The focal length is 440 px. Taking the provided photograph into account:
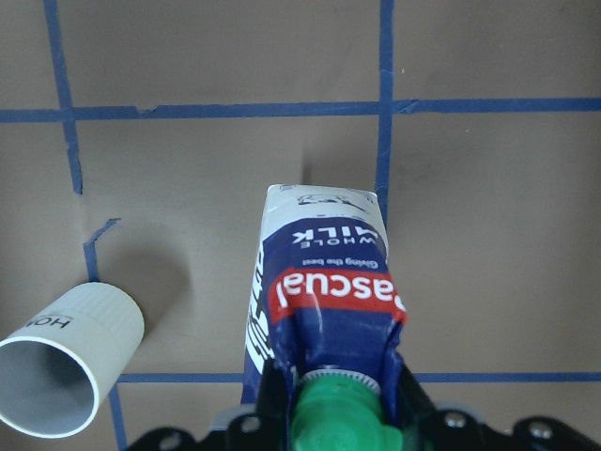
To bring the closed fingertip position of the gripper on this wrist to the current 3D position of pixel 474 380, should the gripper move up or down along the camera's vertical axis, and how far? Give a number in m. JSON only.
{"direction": "down", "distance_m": 0.082}

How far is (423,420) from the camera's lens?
0.377 ft

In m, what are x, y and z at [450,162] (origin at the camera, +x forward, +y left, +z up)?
(0.340, -0.115, 0.049)

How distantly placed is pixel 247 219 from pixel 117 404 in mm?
224

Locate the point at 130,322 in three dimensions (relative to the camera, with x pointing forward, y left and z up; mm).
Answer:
(358, 141, -80)

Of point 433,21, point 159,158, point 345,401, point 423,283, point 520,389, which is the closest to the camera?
point 345,401

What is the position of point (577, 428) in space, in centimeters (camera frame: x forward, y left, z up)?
(40.8, -25.8, -19.2)

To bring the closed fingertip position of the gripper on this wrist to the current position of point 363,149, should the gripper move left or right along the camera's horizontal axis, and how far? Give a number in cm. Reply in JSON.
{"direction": "right", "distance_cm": 3.6}

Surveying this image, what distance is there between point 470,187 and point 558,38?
122 millimetres

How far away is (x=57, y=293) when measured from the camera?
0.381 meters

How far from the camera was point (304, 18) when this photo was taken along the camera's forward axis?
0.313m

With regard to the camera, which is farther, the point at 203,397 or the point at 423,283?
the point at 203,397

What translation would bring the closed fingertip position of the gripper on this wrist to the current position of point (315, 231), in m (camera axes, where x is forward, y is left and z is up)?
(0.027, 0.006, 0.055)

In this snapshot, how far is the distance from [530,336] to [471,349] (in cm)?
5.1

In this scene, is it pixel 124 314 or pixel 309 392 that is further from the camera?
pixel 124 314

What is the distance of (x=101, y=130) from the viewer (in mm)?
339

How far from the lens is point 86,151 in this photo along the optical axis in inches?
13.55

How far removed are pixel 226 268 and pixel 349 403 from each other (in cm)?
24.8

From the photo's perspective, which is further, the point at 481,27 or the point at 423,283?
the point at 423,283

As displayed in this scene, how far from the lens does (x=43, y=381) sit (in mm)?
346

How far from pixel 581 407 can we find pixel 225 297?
0.342 metres

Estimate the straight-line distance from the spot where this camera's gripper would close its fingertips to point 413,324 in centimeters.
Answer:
23.8

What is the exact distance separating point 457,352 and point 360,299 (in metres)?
0.277

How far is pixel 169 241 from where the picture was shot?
0.364m

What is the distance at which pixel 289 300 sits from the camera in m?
0.155

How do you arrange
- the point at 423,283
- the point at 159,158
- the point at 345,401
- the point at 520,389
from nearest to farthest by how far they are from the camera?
the point at 345,401
the point at 159,158
the point at 423,283
the point at 520,389

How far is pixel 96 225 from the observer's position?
1.187 ft
